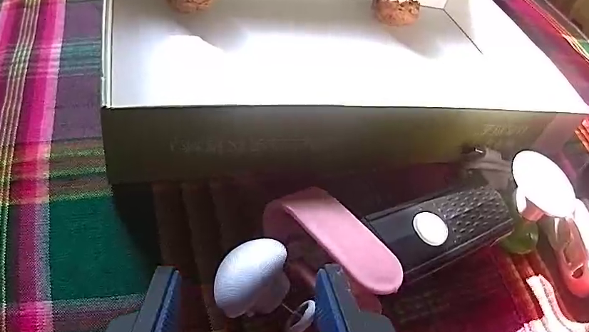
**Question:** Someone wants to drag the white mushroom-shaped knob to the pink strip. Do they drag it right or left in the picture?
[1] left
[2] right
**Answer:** 2

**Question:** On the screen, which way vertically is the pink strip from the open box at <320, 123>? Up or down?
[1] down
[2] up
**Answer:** 1

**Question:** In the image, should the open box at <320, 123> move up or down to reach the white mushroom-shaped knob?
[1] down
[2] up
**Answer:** 1

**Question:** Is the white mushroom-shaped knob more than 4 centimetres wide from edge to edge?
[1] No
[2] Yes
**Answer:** 1

